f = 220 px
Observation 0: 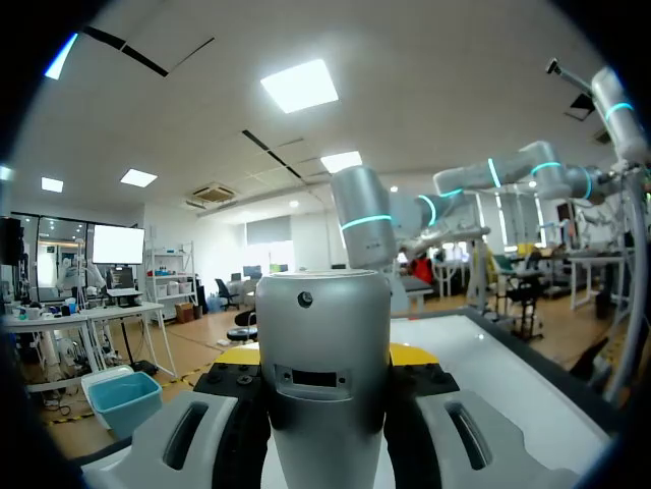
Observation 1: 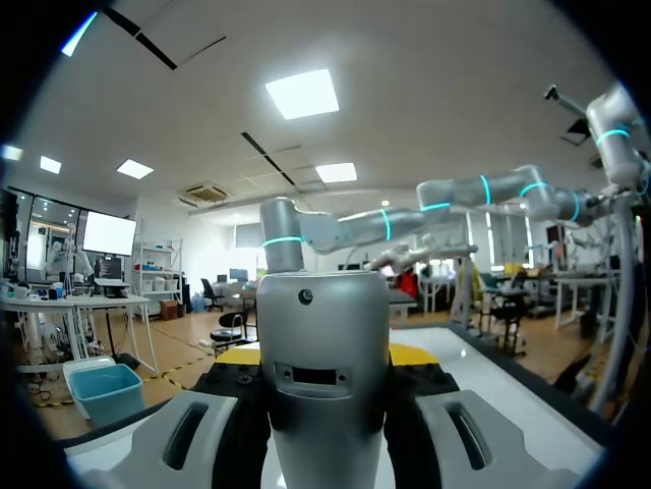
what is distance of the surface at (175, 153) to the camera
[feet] 7 ft
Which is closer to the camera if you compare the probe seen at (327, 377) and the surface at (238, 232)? the probe seen at (327, 377)
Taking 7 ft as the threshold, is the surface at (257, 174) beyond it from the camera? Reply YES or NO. YES
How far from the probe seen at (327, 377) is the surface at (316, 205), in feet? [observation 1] 16 ft
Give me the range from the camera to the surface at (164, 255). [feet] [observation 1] 13 ft
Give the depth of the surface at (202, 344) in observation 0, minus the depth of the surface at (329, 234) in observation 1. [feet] 6 ft
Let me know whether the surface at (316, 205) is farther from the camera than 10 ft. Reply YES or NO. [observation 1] YES
